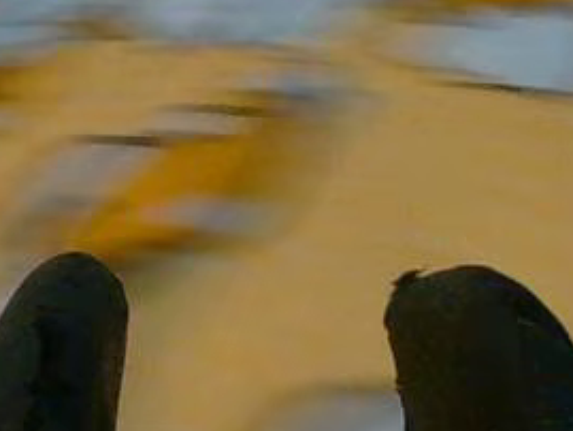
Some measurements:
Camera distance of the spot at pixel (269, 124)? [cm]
About 44.0 cm
